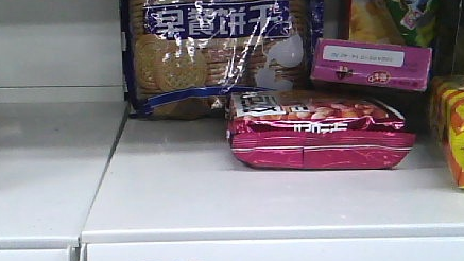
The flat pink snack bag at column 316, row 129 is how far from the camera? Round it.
36 centimetres.
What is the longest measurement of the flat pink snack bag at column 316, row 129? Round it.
12 centimetres.
